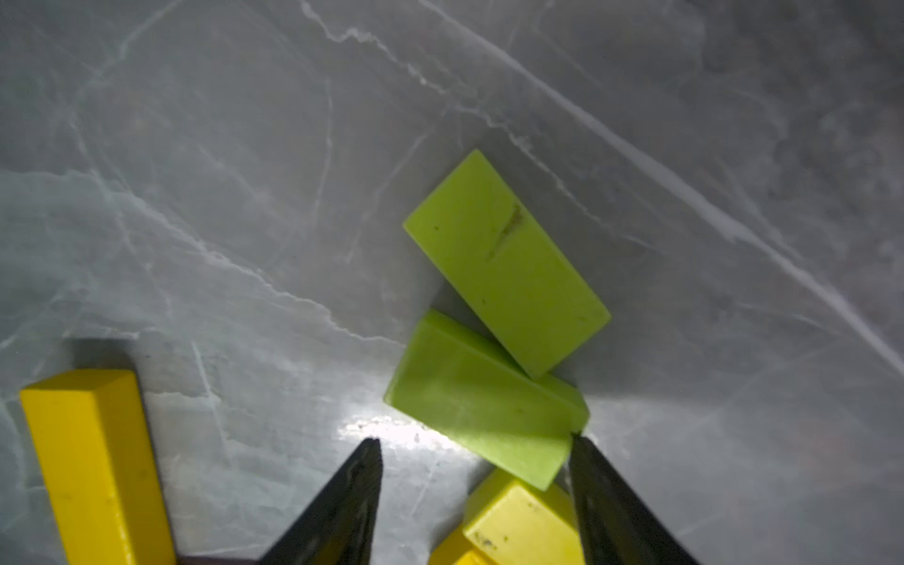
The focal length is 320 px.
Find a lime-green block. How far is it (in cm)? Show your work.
Position in the image: (472, 226)
Edge pixels: (439, 186), (573, 350)
Span in the image = sqrt((573 - 439)**2 + (350 - 186)**2) = 212 px
True span ~ 6.0 cm
Depth = focal length * true span / span in the image = 320 * 6.0 / 212 = 9.1 cm
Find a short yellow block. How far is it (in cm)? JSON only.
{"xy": [456, 542], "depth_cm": 12.0}
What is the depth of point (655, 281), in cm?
10.5
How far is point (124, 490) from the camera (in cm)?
12.0
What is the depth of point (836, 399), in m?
0.106
